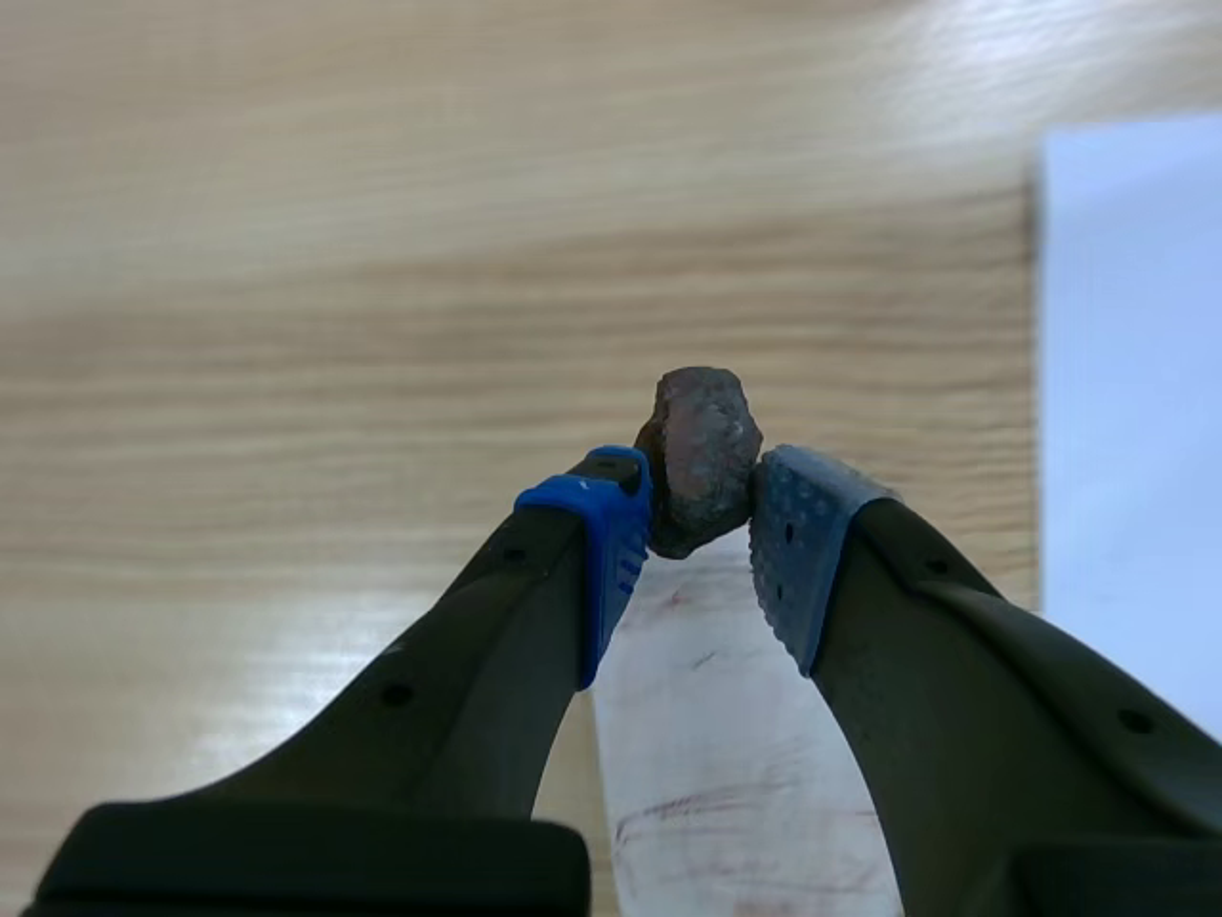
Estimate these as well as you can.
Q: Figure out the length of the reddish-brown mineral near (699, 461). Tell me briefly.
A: Maybe 34 millimeters.
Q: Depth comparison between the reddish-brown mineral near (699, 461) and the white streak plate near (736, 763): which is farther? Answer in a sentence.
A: The white streak plate, it's more distant.
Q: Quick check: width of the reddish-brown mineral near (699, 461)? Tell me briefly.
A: Around 21 millimeters across.
